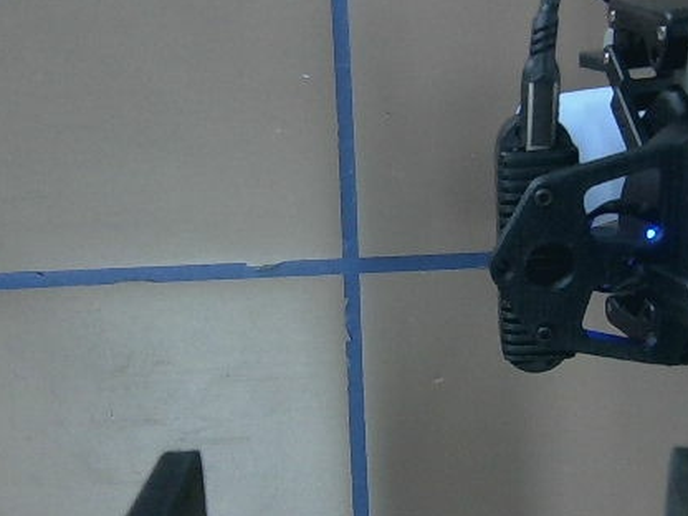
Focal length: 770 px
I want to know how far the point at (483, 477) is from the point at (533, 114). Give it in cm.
It comes to 26.8 cm.
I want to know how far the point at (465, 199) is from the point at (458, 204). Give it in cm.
It comes to 0.5 cm.
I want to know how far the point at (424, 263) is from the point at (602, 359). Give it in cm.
It comes to 12.6 cm.
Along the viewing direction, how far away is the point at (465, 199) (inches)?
Approximately 18.5 in.
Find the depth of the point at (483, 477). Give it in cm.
Maybe 47.7 cm.
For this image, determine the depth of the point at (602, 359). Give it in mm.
Looks like 471 mm.
